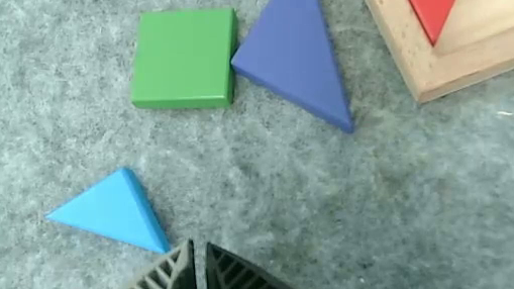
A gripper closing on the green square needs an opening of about 3.8 centimeters.
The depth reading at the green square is 17.4 centimeters.
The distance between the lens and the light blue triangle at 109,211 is 16.8 centimeters.
